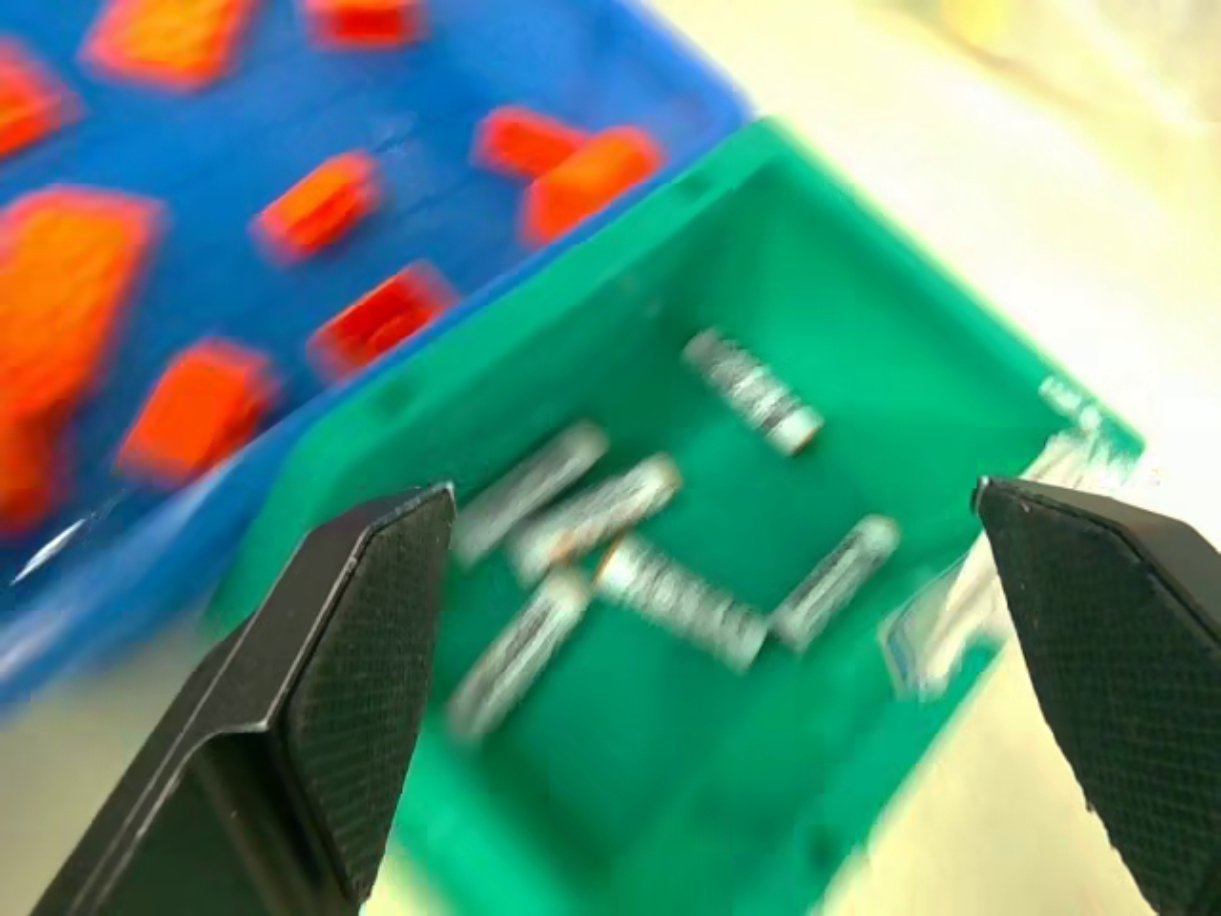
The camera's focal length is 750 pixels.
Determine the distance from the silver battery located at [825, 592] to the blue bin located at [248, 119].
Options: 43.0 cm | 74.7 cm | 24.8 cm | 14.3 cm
24.8 cm
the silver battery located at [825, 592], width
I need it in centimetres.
1.5 cm
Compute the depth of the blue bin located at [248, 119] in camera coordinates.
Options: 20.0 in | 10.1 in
10.1 in
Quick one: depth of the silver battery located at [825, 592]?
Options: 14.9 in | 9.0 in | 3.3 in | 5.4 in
9.0 in
